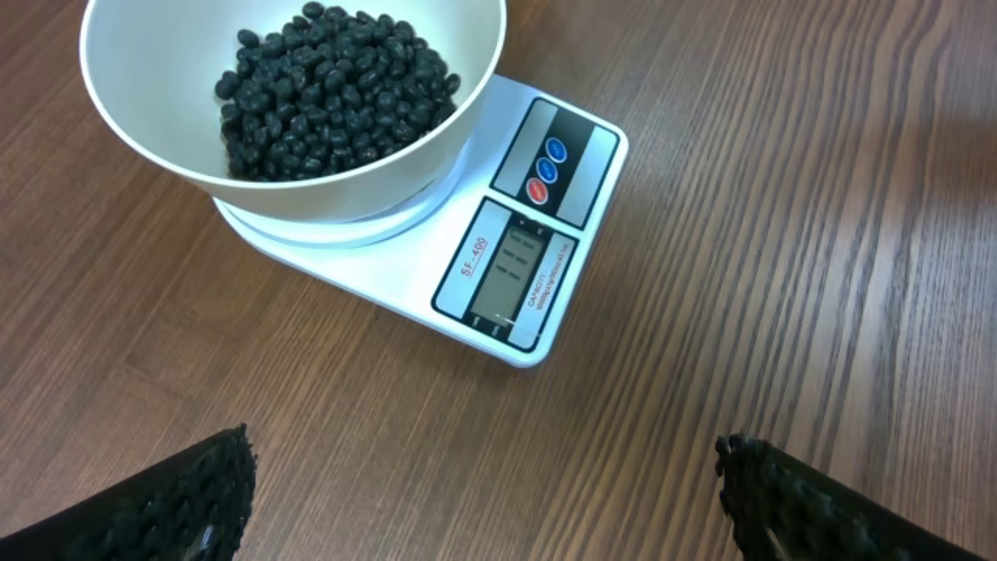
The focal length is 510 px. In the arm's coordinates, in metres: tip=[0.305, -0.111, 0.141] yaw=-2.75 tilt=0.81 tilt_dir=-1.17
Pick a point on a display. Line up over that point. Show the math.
Display: pixel (507, 278)
Going straight down, the gripper lands at: (497, 464)
Gap right in the image ~ 0.003 m
Gap up in the image ~ 0.089 m
Image right, in the arm's axes = (cos(yaw), sin(yaw)) = (cos(-2.75), sin(-2.75)) = (-0.924, -0.382)
Image up, in the arm's axes = (-sin(yaw), cos(yaw)) = (0.382, -0.924)
Move = gap right * image right + gap up * image up = 0.003 * (-0.924, -0.382) + 0.089 * (0.382, -0.924) = (0.031, -0.083) m
Target = tip + move = (0.305, -0.111) + (0.031, -0.083) = (0.336, -0.194) m
Distance to move = sqrt(0.031**2 + (-0.083)**2) = 0.089 m
Lined up before the move (within 0.02 m)? 0.089 >= 0.02, so no
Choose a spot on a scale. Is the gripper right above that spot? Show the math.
Scale: pixel (469, 257)
Going straight down, the gripper lands at: (497, 464)
Gap right in the image ~ -0.016 m
Gap up in the image ~ 0.098 m
Image right, in the arm's axes = (cos(yaw), sin(yaw)) = (cos(-2.75), sin(-2.75)) = (-0.924, -0.382)
Image up, in the arm's axes = (-sin(yaw), cos(yaw)) = (0.382, -0.924)
Move = gap right * image right + gap up * image up = -0.016 * (-0.924, -0.382) + 0.098 * (0.382, -0.924) = (0.052, -0.084) m
Target = tip + move = (0.305, -0.111) + (0.052, -0.084) = (0.357, -0.195) m
Distance to move = sqrt(0.052**2 + (-0.084)**2) = 0.099 m
Lined up (within 0.02 m)? 0.099 >= 0.02, so no
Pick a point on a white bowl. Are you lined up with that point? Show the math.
White bowl: pixel (158, 44)
Going straight down, the gripper lands at: (497, 464)
Gap right in the image ~ -0.158 m
Gap up in the image ~ 0.178 m
Image right, in the arm's axes = (cos(yaw), sin(yaw)) = (cos(-2.75), sin(-2.75)) = (-0.924, -0.382)
Image up, in the arm's axes = (-sin(yaw), cos(yaw)) = (0.382, -0.924)
Move = gap right * image right + gap up * image up = -0.158 * (-0.924, -0.382) + 0.178 * (0.382, -0.924) = (0.214, -0.104) m
Target = tip + move = (0.305, -0.111) + (0.214, -0.104) = (0.519, -0.215) m
Distance to move = sqrt(0.214**2 + (-0.104)**2) = 0.238 m
Lined up (within 0.02 m)? 0.238 >= 0.02, so no
